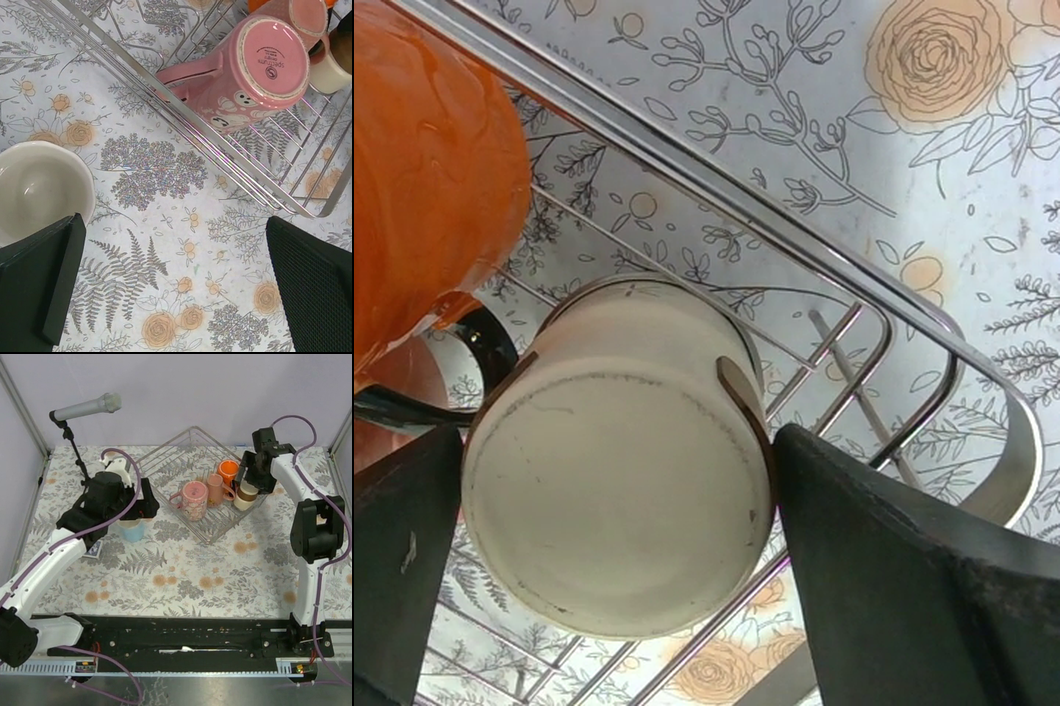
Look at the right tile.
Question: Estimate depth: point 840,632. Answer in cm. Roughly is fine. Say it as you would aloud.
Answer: eleven centimetres

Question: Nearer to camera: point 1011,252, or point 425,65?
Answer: point 425,65

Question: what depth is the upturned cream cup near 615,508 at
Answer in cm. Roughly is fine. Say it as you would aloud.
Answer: thirteen centimetres

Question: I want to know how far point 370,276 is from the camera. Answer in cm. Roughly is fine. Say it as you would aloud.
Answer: eleven centimetres

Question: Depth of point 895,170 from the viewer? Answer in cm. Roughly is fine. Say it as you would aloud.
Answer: twenty-one centimetres

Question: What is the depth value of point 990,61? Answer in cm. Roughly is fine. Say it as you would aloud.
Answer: nineteen centimetres

